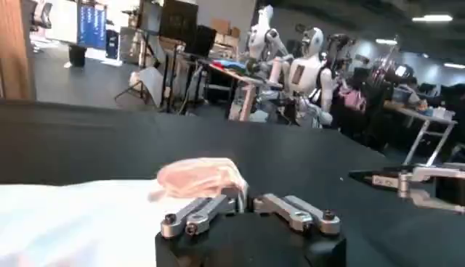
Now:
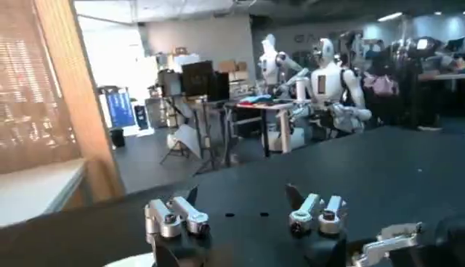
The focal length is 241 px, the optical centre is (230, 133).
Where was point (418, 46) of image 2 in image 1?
[396, 72]
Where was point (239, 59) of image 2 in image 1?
[234, 23]
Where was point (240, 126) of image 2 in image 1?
[210, 90]
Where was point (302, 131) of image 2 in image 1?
[266, 116]
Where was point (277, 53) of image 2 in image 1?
[270, 28]
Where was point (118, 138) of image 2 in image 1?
[78, 56]
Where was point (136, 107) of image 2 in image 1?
[109, 31]
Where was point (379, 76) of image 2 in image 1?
[354, 89]
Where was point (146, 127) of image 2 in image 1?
[115, 57]
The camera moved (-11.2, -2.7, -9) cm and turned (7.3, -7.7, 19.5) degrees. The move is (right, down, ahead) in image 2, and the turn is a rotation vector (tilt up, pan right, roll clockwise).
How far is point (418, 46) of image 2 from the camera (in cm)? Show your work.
Match in image 1: (396, 72)
Lens distortion: small
Corrected for the turn = (396, 72) rotated by (-7.3, 7.7, -19.5) degrees = (412, 39)
Shift in y = 39 - 46 = -7 px, too small to triangulate
Estimated depth ≈ 179.9 cm
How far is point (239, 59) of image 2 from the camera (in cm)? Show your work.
Match in image 1: (234, 23)
Lens distortion: small
Corrected for the turn = (234, 23) rotated by (-7.3, 7.7, -19.5) degrees = (235, 57)
Shift in x = 235 - 239 = -4 px, too small to triangulate
Estimated depth ≈ 641.2 cm
